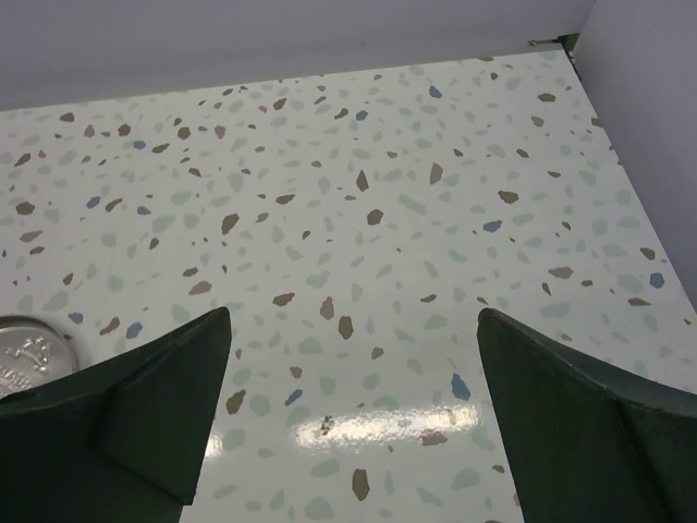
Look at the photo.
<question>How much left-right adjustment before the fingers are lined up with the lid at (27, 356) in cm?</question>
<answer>27.7 centimetres to the left</answer>
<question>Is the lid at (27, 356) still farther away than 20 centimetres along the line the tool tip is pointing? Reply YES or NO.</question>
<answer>NO</answer>
